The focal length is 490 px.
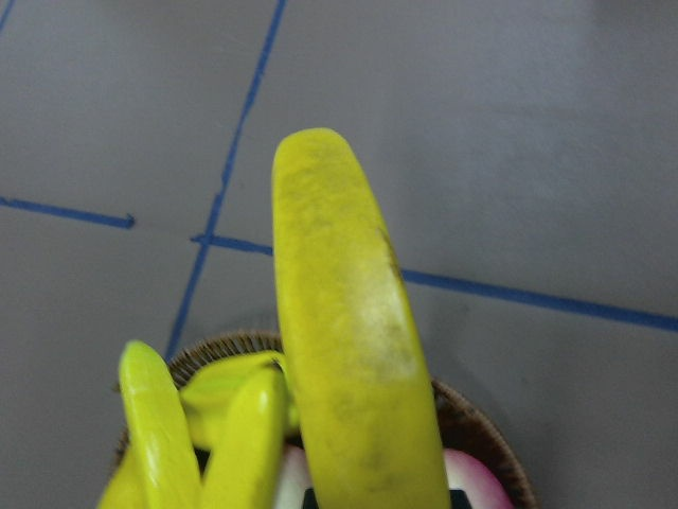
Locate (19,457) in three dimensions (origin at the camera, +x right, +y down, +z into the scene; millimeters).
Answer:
(-294, 188, 447)

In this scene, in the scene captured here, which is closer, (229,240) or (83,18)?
(229,240)

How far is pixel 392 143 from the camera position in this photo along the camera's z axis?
43.4 centimetres

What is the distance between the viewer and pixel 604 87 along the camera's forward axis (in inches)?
15.61

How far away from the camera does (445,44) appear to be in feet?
1.470

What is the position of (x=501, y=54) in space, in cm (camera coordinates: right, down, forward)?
(14.1, -17.4, 42.9)

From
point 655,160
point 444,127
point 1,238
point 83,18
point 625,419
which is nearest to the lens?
point 625,419

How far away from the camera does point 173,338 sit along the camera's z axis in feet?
1.438

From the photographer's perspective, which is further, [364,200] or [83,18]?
[83,18]

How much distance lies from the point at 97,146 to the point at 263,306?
0.275 meters

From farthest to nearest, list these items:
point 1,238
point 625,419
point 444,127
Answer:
1. point 1,238
2. point 444,127
3. point 625,419

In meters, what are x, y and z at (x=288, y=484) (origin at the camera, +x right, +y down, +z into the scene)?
(-0.033, 0.148, 0.314)

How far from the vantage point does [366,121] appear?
447mm

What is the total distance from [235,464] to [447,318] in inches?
7.32

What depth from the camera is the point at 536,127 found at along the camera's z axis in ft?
1.319

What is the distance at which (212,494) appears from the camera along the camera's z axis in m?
0.281

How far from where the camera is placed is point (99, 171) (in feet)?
1.702

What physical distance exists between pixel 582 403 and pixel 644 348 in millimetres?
57

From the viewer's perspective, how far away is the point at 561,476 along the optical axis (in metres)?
0.328

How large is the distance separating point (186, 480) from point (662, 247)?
36.2 centimetres

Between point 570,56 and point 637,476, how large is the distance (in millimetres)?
325

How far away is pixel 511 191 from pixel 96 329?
393 millimetres

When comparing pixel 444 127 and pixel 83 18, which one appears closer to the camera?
pixel 444 127
